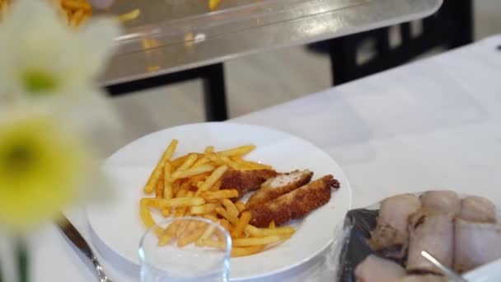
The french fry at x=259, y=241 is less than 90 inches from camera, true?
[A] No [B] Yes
[B] Yes
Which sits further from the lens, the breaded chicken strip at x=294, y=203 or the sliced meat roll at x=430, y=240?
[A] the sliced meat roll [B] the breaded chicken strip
[B] the breaded chicken strip
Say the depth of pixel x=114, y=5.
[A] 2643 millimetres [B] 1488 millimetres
[B] 1488 millimetres
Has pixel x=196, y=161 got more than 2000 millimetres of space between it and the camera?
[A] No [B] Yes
[A] No
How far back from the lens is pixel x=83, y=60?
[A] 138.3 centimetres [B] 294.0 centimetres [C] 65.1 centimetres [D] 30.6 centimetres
[C] 65.1 centimetres
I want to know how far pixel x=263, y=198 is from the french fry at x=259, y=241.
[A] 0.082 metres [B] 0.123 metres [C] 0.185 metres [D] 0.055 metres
[A] 0.082 metres
